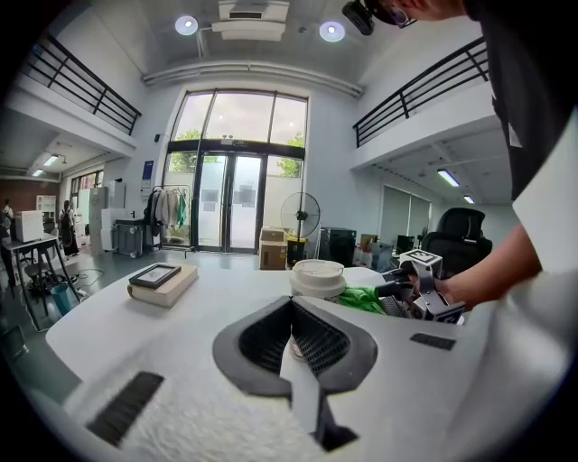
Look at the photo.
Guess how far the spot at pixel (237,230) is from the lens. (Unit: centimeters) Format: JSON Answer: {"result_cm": 310.4}
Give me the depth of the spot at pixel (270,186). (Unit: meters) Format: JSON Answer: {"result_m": 3.108}
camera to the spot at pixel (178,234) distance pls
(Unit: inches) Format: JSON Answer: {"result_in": 109.9}
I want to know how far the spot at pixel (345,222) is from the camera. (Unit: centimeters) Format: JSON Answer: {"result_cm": 327.6}
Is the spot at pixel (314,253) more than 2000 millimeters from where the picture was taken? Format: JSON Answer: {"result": true}
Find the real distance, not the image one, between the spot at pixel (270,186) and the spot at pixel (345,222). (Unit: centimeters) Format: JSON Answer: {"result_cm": 204.1}
